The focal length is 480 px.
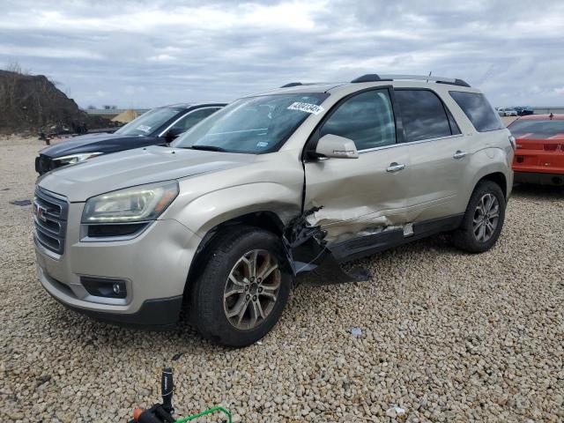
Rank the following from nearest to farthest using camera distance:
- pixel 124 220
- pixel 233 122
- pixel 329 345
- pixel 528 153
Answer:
pixel 124 220
pixel 329 345
pixel 233 122
pixel 528 153

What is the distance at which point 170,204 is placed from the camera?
9.29ft

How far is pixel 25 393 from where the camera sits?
2822 millimetres

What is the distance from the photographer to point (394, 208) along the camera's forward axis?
4.13 m

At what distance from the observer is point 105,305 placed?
286 cm

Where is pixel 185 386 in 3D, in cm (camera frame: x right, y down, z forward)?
(-58, 106, 289)

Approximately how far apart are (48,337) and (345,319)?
220 centimetres

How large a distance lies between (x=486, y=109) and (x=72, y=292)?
15.1ft

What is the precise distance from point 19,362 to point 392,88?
3634 mm

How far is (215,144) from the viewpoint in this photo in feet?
12.8

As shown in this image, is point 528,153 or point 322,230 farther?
point 528,153

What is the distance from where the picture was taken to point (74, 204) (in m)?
2.90

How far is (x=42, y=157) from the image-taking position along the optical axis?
22.9 ft

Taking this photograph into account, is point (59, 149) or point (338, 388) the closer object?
point (338, 388)

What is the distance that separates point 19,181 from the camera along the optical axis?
37.5 feet

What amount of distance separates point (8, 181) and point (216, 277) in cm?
1040

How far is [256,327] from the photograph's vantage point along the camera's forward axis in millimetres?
3287

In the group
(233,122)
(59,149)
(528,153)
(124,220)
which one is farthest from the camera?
(528,153)

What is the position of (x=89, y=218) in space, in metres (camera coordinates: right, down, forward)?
(-1.15, 0.04, 2.85)

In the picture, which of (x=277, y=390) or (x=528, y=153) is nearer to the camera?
(x=277, y=390)

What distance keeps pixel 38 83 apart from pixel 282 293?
40.8 m

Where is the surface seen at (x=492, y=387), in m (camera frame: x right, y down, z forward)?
(1.25, 1.05, 2.85)

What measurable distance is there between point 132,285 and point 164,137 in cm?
485
